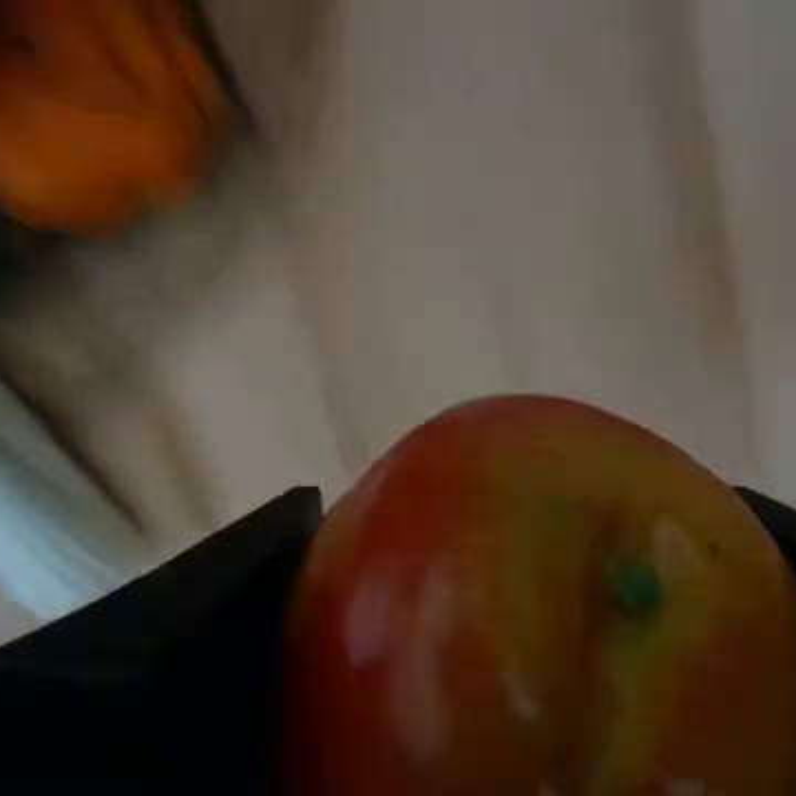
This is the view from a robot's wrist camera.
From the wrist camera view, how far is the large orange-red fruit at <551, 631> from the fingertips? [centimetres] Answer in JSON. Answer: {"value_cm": 4.0}
